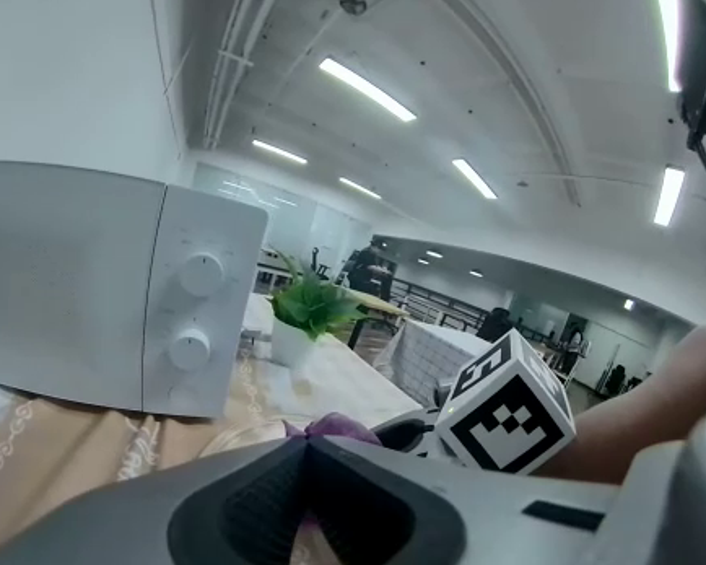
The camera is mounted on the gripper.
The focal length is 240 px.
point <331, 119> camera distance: 4.3 m
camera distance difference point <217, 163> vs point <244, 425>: 4.3 m
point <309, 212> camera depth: 5.6 m
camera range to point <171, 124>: 2.2 m
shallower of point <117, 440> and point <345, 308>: point <117, 440>
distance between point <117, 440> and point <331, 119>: 5.2 m
